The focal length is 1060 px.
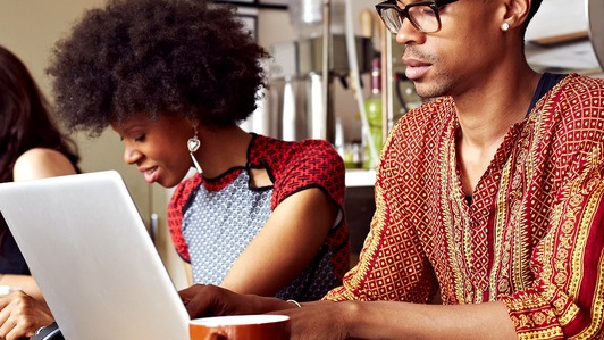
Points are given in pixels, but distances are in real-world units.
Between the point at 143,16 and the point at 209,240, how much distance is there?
0.47 metres

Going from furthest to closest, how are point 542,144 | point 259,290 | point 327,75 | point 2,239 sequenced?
1. point 327,75
2. point 2,239
3. point 259,290
4. point 542,144

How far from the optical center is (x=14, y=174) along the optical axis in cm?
257

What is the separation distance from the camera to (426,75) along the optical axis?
1.48 meters

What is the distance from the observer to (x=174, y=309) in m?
1.05

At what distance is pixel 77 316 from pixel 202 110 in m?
0.81

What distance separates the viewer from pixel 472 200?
4.92 ft

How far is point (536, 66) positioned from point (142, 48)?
3.66ft

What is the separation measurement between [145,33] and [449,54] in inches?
26.0

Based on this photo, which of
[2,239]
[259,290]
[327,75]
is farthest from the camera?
[327,75]

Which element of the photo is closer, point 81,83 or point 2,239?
point 81,83

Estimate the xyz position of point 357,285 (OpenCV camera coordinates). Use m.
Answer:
(0.08, 0.17, 1.57)

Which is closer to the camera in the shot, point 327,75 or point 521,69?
point 521,69

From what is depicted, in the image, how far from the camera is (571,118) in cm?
137

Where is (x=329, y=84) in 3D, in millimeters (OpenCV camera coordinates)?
(94, -288, 3582)

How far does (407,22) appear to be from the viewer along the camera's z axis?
1.48m

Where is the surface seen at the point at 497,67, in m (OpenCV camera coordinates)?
(0.28, -0.15, 1.51)

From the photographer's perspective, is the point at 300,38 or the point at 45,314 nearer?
the point at 45,314

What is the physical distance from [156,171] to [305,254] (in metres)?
0.33

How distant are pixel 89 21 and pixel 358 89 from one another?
55.8 inches

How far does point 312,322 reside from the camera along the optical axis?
3.85ft

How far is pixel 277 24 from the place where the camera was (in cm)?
436

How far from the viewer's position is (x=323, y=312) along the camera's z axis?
1.19 metres
